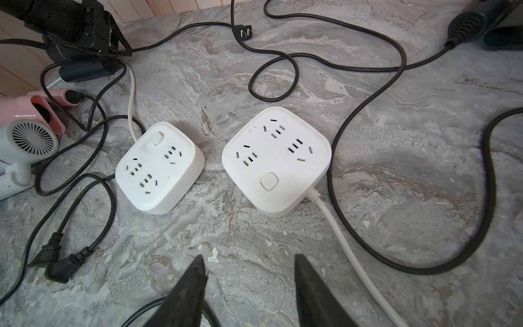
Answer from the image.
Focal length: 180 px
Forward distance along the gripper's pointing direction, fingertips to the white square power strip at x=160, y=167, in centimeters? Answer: 13.5
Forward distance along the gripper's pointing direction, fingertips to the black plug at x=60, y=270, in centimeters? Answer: 7.4
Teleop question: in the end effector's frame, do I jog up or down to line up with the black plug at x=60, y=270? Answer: down
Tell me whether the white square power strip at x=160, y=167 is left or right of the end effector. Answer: left
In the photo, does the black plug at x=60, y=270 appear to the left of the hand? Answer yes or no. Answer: Yes.
